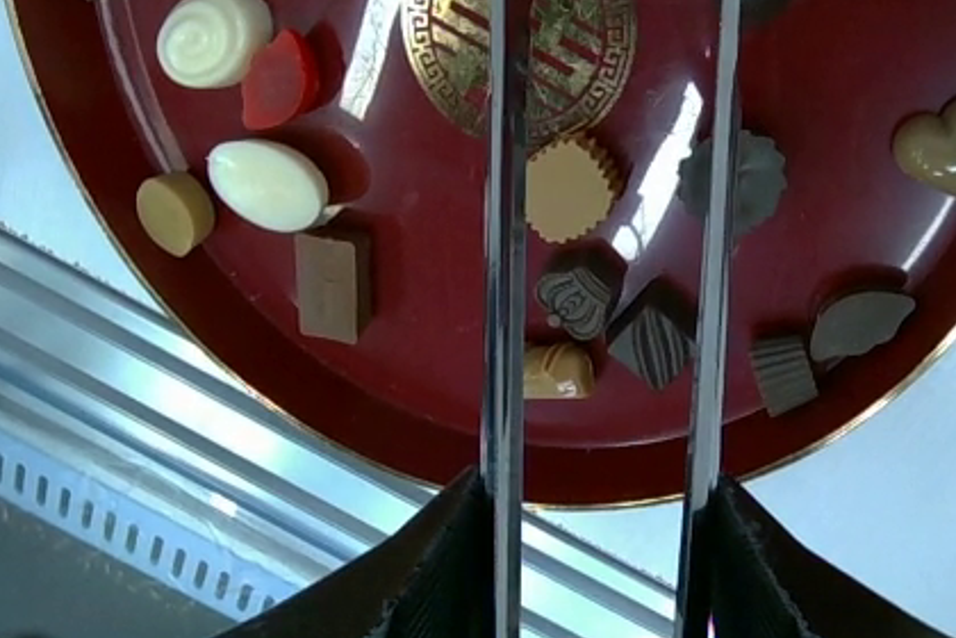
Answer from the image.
1. After a horizontal mirror of the image, is the gold emblem at 581,5 found to the left or right of the white chocolate at 262,181?
Left
2. Which side of the white chocolate at 262,181, right or left in the camera view, faces away from the gold emblem at 581,5?
Left
3. Scanning this photo from bottom to top, which do you reach first, the gold emblem at 581,5 or the white chocolate at 262,181?
The white chocolate
